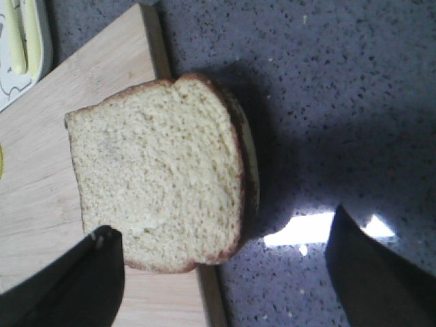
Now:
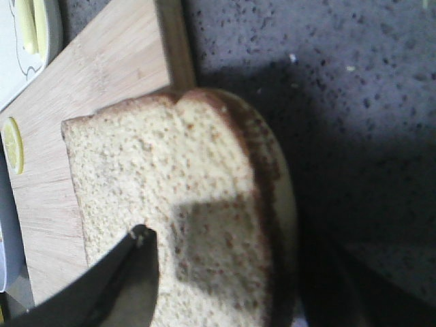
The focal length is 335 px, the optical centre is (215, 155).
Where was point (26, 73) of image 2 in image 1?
[9, 93]
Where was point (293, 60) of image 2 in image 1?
[237, 58]
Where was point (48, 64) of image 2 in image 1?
[40, 79]
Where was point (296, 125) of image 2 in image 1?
[241, 98]
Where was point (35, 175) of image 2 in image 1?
[15, 180]
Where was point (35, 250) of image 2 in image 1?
[9, 255]
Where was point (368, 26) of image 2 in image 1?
[278, 35]
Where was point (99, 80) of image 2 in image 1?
[93, 84]
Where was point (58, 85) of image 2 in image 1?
[50, 94]
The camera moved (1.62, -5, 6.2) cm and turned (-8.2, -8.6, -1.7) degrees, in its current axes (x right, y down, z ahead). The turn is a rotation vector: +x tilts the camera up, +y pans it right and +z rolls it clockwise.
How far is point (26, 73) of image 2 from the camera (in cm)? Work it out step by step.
In image 1: (9, 93)
Lens distortion: small
Without the rotation = (9, 93) rotated by (8.2, 8.6, 1.7) degrees = (69, 43)
Shift in x = 69 - 26 = 43 px
Pixels from centre = 69 - 215 = -146 px
Depth = (focal length × move right - pixels from centre × move ahead) / shift = (335 × 1.62 - (-146) × 6.2) / 43 = (542.7 - (-905.2)) / 43 = 1447.9 / 43 = 33.7 cm
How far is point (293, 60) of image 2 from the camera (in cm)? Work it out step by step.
In image 1: (237, 58)
Lens distortion: small
Without the rotation = (237, 58) rotated by (8.2, 8.6, 1.7) degrees = (295, 2)
Shift in y = 2 - 60 = -58 px
Pixels from centre = 2 - 155 = -153 px
Depth = (focal length × move down - pixels from centre × move ahead) / shift = (335 × (-5) - (-153) × 6.2) / (-58) = (-1675 - (-948.6)) / (-58) = -726.4 / (-58) = 12.5 cm
